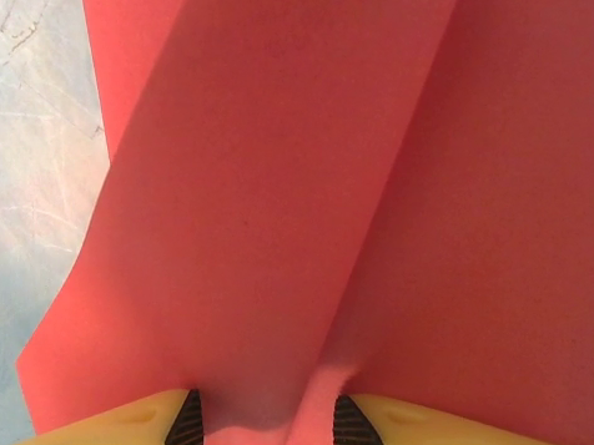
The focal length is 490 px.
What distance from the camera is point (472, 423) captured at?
7.4 centimetres

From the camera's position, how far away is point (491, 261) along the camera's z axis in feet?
0.23

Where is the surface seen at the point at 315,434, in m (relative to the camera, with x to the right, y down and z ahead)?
(0.003, 0.041, 0.095)

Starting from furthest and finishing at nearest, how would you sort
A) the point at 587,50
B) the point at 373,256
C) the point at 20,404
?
the point at 20,404 → the point at 373,256 → the point at 587,50

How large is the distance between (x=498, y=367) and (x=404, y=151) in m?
0.04

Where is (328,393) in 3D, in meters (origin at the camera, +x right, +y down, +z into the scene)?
(0.006, 0.031, 0.090)

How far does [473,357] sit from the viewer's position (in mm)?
77

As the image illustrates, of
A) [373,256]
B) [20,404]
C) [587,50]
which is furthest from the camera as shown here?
[20,404]

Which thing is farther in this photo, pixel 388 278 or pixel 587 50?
pixel 388 278

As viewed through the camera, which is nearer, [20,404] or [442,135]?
[442,135]

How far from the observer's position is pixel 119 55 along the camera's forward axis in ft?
0.28

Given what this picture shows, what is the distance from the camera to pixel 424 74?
0.216 feet

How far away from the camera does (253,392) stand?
0.305 feet

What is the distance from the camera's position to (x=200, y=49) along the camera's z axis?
75mm

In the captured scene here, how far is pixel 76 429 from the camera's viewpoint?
0.07 meters

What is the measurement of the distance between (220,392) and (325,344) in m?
0.02

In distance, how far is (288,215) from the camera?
3.11 inches

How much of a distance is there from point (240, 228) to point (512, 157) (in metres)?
0.04

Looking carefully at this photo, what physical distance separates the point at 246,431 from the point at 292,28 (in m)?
0.07

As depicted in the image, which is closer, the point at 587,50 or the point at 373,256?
the point at 587,50

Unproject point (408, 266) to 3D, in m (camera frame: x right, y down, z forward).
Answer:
(0.017, 0.007, 0.076)

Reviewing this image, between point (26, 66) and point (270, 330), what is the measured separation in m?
0.07
